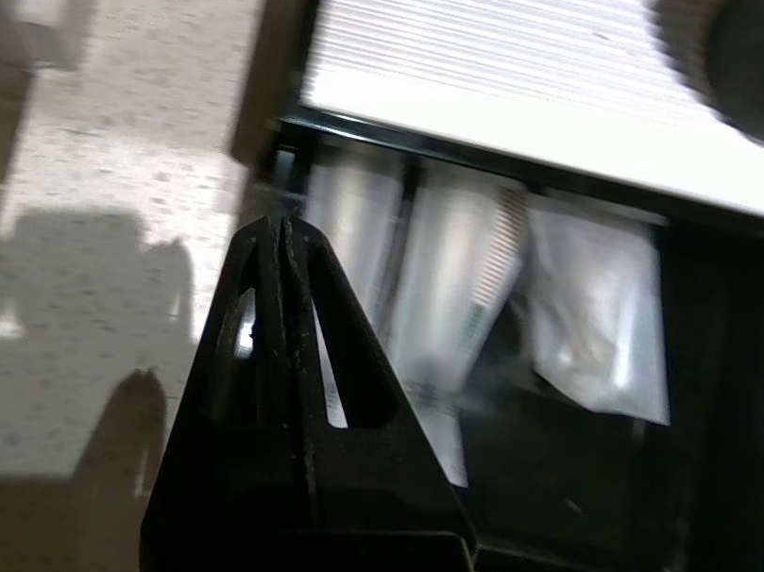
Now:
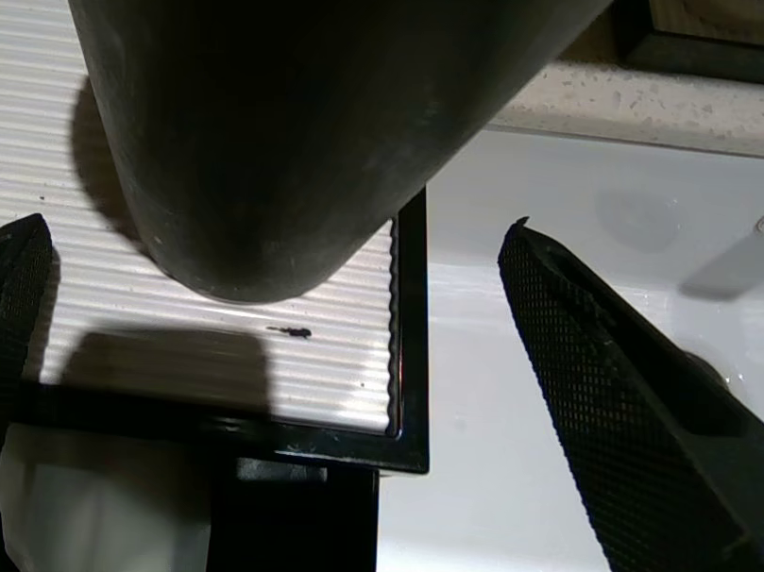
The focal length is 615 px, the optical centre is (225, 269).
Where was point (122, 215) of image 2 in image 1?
[690, 73]
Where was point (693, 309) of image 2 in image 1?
out of view
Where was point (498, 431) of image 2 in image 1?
hidden
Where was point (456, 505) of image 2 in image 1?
hidden
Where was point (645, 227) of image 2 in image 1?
out of view
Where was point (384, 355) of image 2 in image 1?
out of view
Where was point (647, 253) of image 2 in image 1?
out of view
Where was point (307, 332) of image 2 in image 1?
out of view
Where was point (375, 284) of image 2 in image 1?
out of view
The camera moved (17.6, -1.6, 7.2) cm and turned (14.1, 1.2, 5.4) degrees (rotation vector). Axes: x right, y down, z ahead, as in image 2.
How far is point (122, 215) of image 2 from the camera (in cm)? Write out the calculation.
In image 1: (690, 73)
Lens distortion: small
With the camera's turn undone = (690, 73) rotated by (-14.1, -1.2, -5.4) degrees = (634, 193)
Parallax in x = 634 - 122 = 512 px
Pixels from centre = 634 - 225 = 409 px
Depth = (focal length * move right - pixels from centre * move ahead) / parallax = (615 * 17.6 - 409 * 7.2) / 512 = (10824 - 2944.8) / 512 = 7879.2 / 512 = 15.4 cm
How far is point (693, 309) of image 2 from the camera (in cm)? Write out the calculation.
In image 1: out of view, so can't triangulate
Depth: about 38.2 cm
